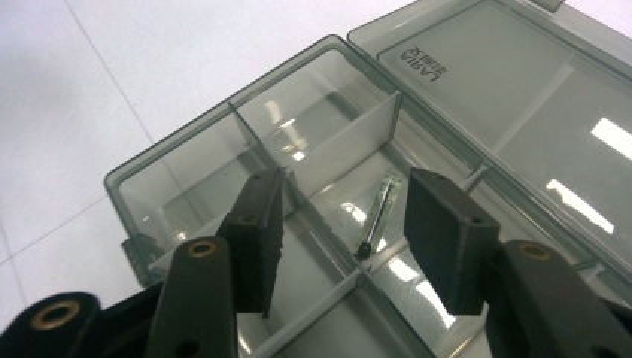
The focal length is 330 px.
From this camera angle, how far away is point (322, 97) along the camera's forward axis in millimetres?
198

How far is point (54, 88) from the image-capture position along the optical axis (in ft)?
0.725

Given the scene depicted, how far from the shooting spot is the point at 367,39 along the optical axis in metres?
0.207

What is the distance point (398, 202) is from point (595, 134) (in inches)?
4.46

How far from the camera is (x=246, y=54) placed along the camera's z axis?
0.719ft

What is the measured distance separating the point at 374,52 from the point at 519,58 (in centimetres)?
8.8

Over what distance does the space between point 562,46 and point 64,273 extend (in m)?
0.312

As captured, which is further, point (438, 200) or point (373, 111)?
point (373, 111)

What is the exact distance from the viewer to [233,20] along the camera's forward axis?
0.769 feet

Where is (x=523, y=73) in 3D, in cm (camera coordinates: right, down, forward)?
(12.5, -6.3, 19.3)

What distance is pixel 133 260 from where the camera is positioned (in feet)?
0.411

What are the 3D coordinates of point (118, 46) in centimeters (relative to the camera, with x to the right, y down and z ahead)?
(-14.2, -9.5, 23.3)

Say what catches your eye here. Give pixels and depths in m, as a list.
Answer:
- open lid [522, 96]: 0.186 m
- thin screw [377, 215]: 0.163 m

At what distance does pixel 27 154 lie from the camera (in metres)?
0.200

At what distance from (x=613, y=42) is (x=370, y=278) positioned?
207 millimetres

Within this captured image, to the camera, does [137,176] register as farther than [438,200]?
Yes

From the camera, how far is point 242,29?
0.230 meters

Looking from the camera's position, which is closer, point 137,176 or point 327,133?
point 137,176
